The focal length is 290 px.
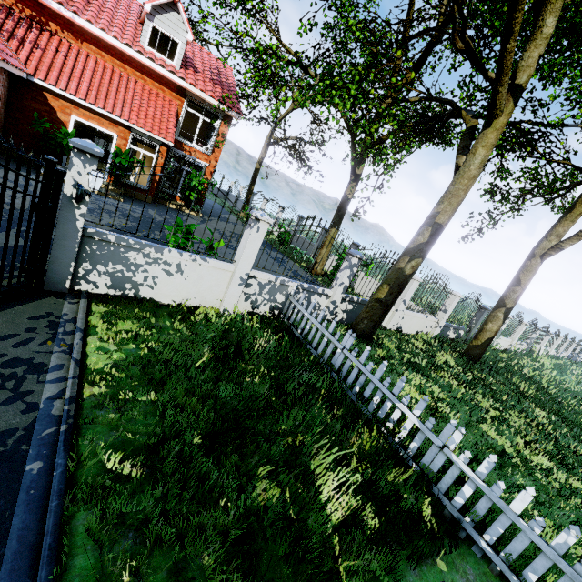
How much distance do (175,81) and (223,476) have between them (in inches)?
714

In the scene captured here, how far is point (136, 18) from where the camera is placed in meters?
15.4

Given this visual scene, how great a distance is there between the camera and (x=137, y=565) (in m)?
2.28

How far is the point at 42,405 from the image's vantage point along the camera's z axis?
3.23m

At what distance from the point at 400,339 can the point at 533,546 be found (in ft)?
20.9

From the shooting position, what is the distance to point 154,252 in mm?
5812

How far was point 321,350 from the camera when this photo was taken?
21.6 ft

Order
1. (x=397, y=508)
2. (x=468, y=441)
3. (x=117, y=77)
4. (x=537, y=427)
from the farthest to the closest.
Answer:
(x=117, y=77) > (x=537, y=427) > (x=468, y=441) > (x=397, y=508)

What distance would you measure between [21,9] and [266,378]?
18.3 m

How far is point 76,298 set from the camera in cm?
527

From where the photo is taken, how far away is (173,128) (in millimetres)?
14867

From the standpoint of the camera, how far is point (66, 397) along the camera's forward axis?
337 centimetres

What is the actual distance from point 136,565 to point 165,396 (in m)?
1.93

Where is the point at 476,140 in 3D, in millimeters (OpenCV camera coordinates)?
(4798, -3883, 7508)

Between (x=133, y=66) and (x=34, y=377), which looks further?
(x=133, y=66)

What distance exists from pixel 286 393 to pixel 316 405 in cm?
57

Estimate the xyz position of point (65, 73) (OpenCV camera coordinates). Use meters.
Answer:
(-9.50, -9.16, 12.23)

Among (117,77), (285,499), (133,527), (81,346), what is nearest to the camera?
(133,527)

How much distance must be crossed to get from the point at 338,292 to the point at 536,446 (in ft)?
19.4

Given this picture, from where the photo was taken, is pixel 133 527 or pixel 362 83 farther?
pixel 362 83

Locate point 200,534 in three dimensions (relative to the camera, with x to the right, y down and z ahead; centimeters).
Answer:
(-79, 213, 255)

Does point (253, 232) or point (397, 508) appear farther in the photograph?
point (253, 232)

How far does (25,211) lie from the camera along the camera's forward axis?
776cm
